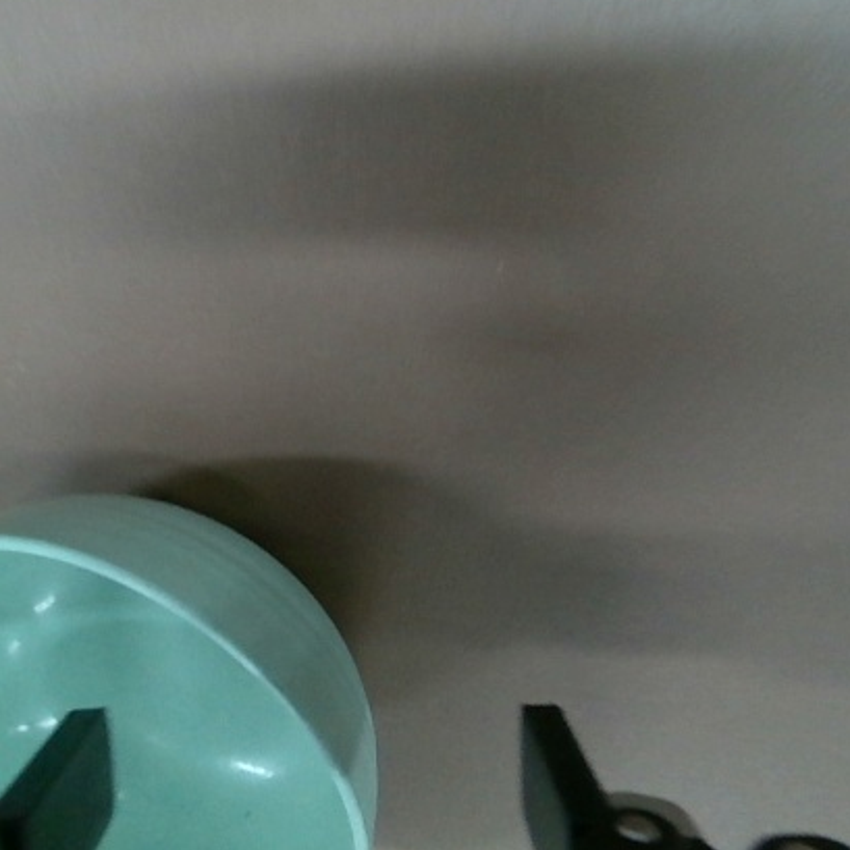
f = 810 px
Q1. how far is the hand from the green bowl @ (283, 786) at the finger tips
a. 2.1 centimetres
b. 8.2 centimetres
c. 16.1 centimetres
d. 4.2 centimetres
A1. b

